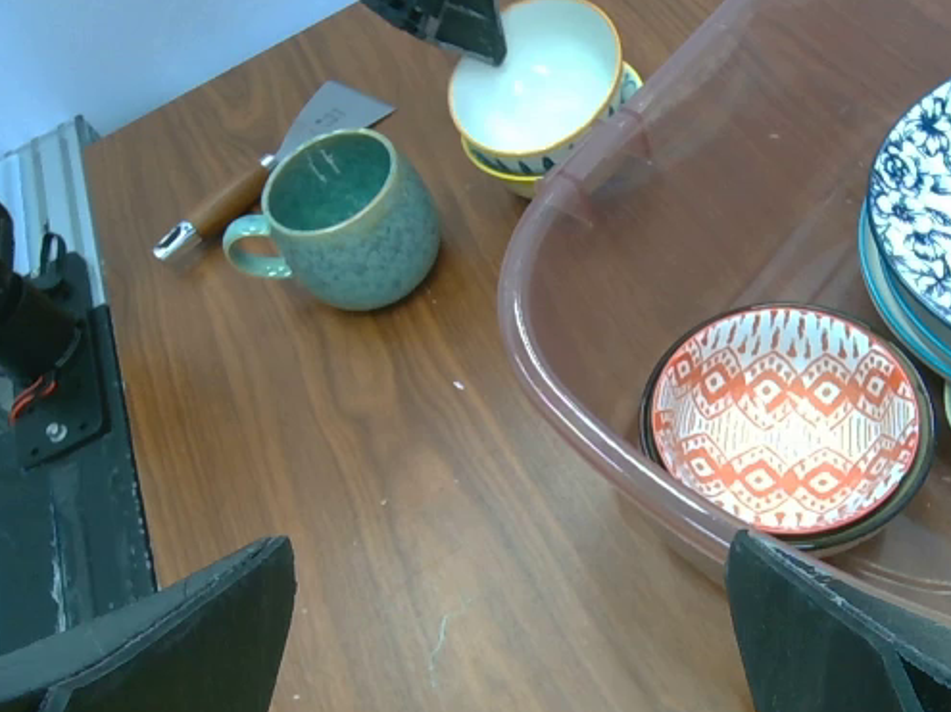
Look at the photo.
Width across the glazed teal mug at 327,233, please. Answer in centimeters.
11.9 centimeters

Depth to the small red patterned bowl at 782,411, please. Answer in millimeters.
393 millimeters

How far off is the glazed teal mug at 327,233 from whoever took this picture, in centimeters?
45.2 centimeters

